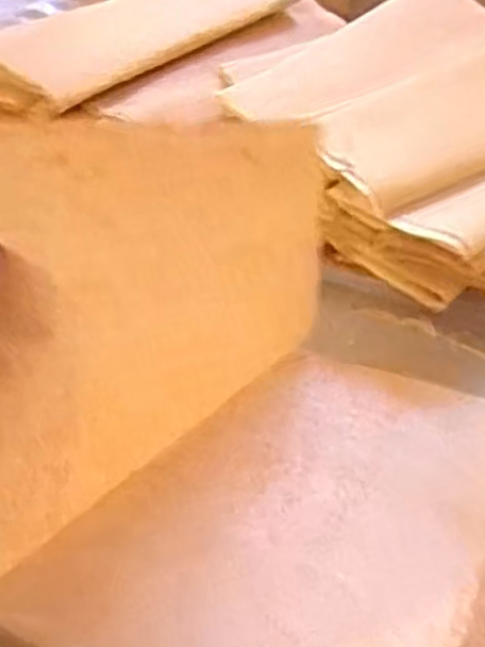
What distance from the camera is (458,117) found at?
23.87 inches

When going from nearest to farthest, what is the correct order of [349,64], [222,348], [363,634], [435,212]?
1. [363,634]
2. [222,348]
3. [435,212]
4. [349,64]

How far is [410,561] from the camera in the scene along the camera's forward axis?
0.423 meters

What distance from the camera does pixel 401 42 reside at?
66.0 cm

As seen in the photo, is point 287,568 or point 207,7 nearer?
point 287,568

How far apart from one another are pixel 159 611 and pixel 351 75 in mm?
443

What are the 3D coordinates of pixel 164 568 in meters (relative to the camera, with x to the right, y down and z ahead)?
(-0.043, 0.134, 0.413)

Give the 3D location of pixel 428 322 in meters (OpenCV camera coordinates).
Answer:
(0.135, 0.001, 0.582)

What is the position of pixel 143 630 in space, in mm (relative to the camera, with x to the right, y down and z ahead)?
(-51, 159, 387)

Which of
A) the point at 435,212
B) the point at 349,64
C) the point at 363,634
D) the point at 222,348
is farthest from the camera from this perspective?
the point at 349,64

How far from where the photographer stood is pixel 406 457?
0.480 metres

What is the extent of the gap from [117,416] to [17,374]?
0.072m

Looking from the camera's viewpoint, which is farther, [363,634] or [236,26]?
[236,26]

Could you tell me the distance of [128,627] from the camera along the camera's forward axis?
1.269 ft

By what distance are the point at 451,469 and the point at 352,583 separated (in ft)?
0.336

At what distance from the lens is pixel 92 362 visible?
0.395 meters

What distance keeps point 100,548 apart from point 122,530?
0.016 meters

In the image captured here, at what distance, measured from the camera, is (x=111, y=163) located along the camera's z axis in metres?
0.370

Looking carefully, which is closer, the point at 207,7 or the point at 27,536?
the point at 27,536

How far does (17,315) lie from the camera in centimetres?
35.5

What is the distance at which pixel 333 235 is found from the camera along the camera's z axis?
0.593 m

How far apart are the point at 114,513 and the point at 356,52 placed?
0.427m

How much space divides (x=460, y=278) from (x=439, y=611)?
234 mm
